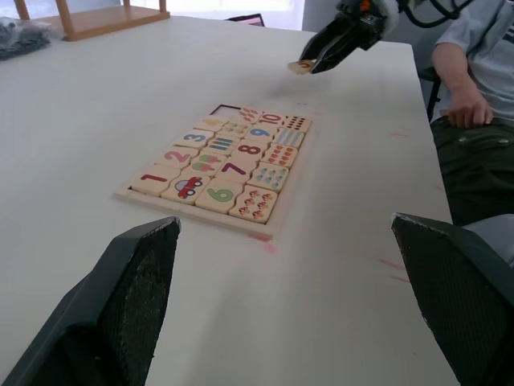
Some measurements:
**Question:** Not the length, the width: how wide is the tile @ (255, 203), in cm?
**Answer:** 2.8 cm

